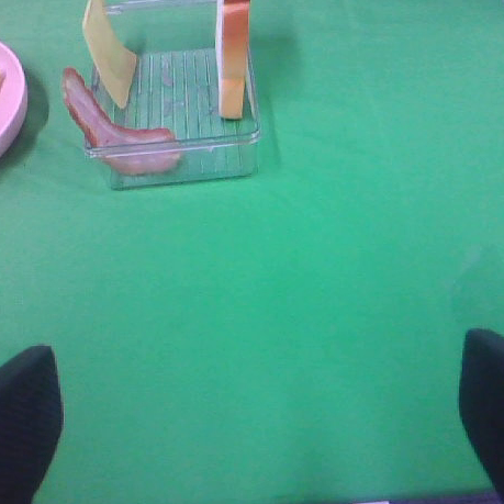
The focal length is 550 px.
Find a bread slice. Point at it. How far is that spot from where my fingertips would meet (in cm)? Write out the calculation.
Where the fingertips would meet: at (252, 375), depth ≈ 12.0 cm
Bread slice: at (233, 103), depth ≈ 46.6 cm
Forward = object depth − fingertip depth = 46.6 − 12.0 = 34.6 cm
Right of the fingertips ≈ -1.5 cm
Down from the fingertips ≈ -14.1 cm
Straight-line distance = √(forward² + right² + down²) = √(34.6² + (-1.5)² + (-14.1)²) = 37.4 cm
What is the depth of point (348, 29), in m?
0.554
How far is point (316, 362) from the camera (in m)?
0.349
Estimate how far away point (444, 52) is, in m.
0.527
